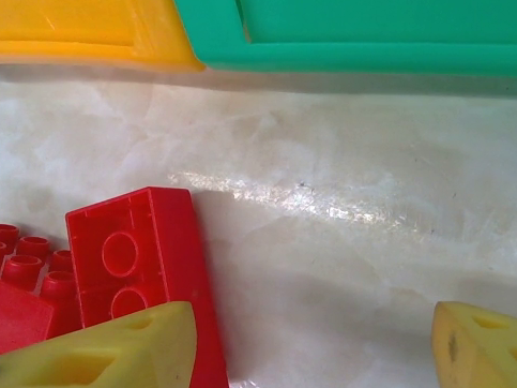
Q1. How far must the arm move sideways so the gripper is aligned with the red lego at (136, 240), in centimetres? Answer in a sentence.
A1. Compared with the fingertips, the red lego at (136, 240) sits off to the side by 5.0 cm left.

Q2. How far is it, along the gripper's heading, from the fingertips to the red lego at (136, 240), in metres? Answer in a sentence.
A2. Along the tool axis, the red lego at (136, 240) sits beyond the tool tip by 0.030 m.

